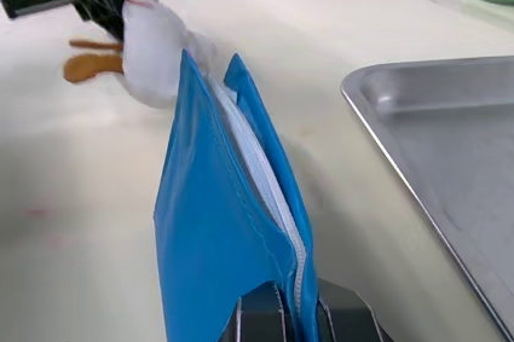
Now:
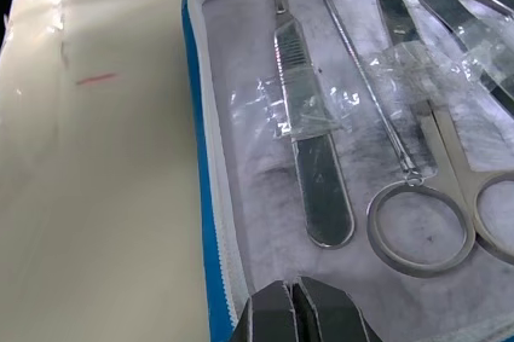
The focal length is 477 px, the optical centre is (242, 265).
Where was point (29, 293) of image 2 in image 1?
out of view
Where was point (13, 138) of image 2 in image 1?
out of view
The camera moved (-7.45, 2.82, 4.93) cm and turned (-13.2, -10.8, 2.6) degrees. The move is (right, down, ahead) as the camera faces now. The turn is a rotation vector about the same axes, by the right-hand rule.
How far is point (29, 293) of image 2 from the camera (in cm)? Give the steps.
Same point in image 1: out of view, so can't triangulate
Depth by eye ≈ 12.2 cm
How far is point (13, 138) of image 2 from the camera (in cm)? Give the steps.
Same point in image 1: out of view, so can't triangulate
Depth by eye ≈ 16.3 cm
